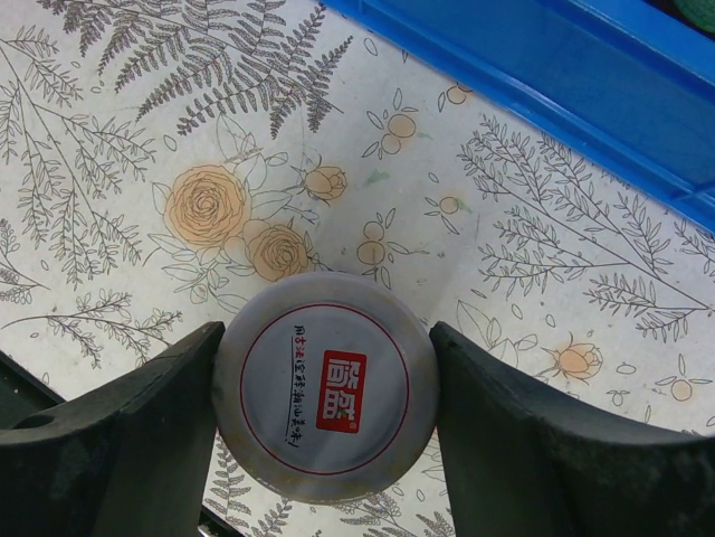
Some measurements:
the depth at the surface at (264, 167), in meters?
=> 0.23 m
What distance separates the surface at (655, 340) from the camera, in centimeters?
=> 22 cm
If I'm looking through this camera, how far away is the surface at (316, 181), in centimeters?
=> 23 cm
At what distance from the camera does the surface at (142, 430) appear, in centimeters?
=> 8 cm
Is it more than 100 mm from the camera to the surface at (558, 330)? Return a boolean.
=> True
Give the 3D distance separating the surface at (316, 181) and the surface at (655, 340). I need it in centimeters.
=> 17 cm
